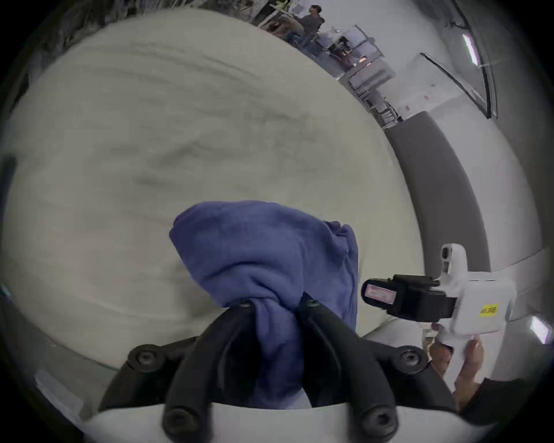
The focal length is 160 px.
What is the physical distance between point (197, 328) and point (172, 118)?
26.8 cm

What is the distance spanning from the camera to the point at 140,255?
12.4 cm

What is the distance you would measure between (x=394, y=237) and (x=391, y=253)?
8.7 centimetres

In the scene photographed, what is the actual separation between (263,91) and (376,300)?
1.489 ft

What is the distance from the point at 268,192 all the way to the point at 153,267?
0.175m

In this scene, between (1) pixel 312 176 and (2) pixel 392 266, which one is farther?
(2) pixel 392 266

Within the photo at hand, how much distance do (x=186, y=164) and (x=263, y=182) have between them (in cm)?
10.9

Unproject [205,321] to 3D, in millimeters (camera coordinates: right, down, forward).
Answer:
(-76, 105, 143)

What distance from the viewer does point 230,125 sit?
224mm

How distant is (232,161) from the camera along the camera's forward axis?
0.695ft

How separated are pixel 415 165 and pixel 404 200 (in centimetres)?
51.0

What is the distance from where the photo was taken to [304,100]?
0.395 m

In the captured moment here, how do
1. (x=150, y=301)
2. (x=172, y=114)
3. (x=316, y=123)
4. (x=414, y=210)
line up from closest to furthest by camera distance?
(x=150, y=301) < (x=172, y=114) < (x=316, y=123) < (x=414, y=210)

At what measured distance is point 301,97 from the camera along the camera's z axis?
0.393 metres

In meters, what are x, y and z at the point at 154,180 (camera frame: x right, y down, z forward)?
(-0.138, -0.047, 0.147)

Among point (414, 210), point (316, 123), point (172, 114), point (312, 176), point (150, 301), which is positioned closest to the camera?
point (150, 301)

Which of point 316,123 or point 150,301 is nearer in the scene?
point 150,301

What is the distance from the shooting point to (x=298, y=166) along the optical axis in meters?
0.287

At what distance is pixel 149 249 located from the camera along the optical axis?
132 millimetres

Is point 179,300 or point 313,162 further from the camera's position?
point 313,162

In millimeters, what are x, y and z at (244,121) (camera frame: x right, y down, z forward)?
(-55, -171, 242)

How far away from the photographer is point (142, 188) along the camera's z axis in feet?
0.452

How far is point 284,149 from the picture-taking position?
277 millimetres
